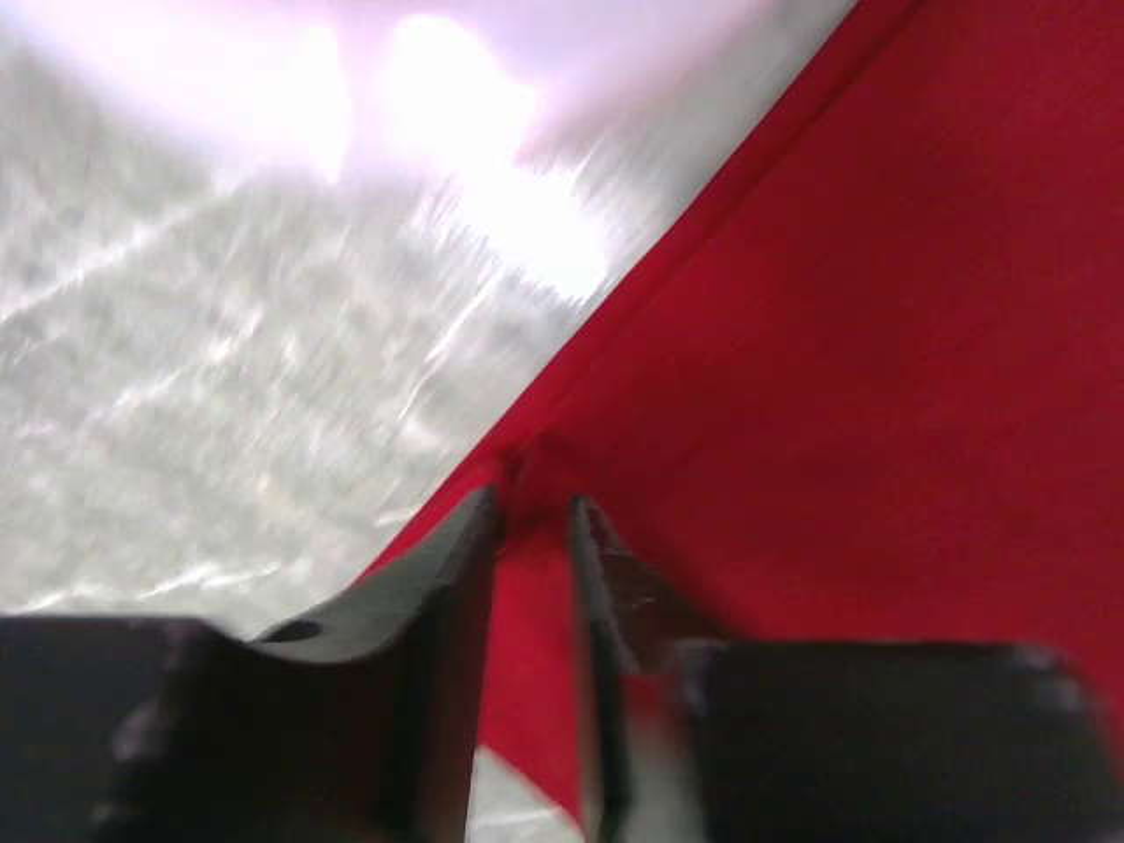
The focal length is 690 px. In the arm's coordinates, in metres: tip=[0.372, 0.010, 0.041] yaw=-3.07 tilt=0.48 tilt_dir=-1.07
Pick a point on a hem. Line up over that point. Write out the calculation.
Hem: pixel (705, 222)
Going straight down, the gripper lands at: (562, 446)
Offset right in the picture ≈ 0.031 m
Offset up in the picture ≈ 0.057 m
Picture right, in the arm's axes = (cos(yaw), sin(yaw)) = (cos(-3.07), sin(-3.07)) = (-0.997, -0.072)
Picture up, in the arm's axes = (-sin(yaw), cos(yaw)) = (0.072, -0.997)
Move = offset right × picture right + offset up × picture up = 0.031 × (-0.997, -0.072) + 0.057 × (0.072, -0.997) = (-0.027, -0.059) m
New position = tip + move = (0.372, 0.010) + (-0.027, -0.059) = (0.345, -0.049) m
Distance to move = √((-0.027)² + (-0.059)²) = 0.065 m
Lined up already (within 0.02 m)? 0.065 ≥ 0.02, so no
